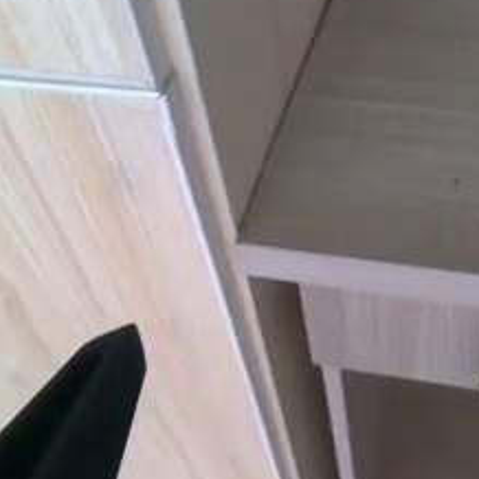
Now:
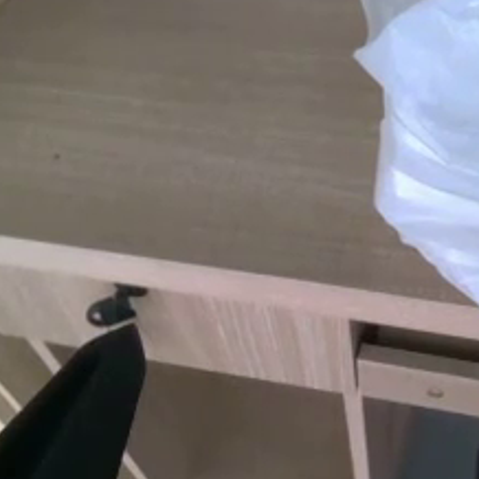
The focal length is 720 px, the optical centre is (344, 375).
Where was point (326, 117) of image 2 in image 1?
out of view
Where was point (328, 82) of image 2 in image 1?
out of view
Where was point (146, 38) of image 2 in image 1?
out of view
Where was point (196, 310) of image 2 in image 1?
out of view
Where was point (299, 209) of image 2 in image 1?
out of view
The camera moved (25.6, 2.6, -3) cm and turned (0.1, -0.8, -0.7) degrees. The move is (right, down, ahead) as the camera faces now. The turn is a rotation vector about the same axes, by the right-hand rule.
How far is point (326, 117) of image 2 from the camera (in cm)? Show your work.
Same point in image 1: out of view, so can't triangulate
Estimated depth ≈ 46.1 cm
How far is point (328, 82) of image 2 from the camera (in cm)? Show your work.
Same point in image 1: out of view, so can't triangulate
Estimated depth ≈ 48.0 cm
